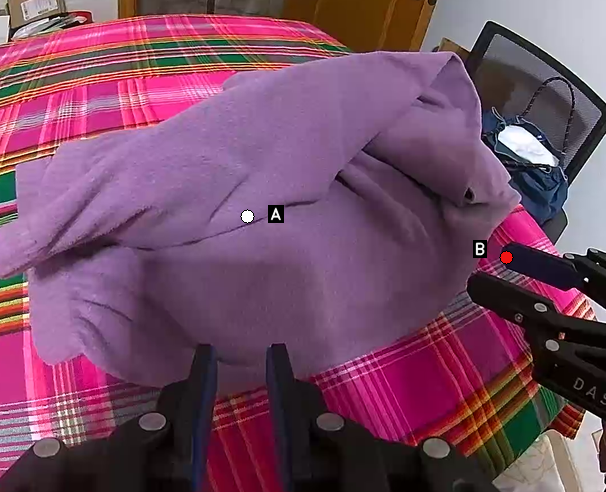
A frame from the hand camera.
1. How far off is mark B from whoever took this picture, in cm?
Looks like 20.9 centimeters.
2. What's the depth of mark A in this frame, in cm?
About 20.2 centimeters.
